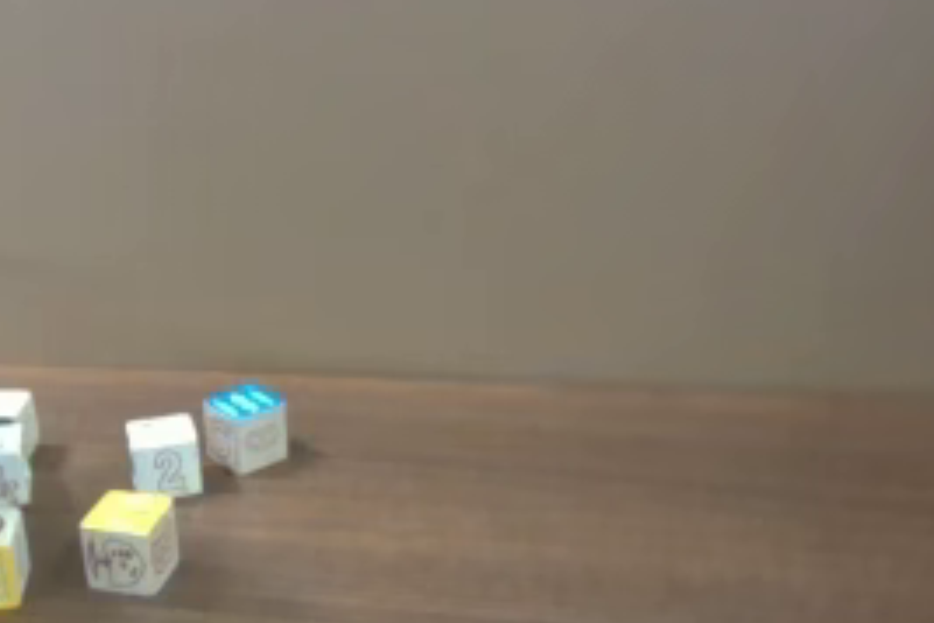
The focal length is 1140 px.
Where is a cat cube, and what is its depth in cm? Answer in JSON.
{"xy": [131, 554], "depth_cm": 44.8}
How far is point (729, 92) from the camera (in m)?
0.545
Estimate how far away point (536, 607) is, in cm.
43.5
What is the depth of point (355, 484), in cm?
52.9
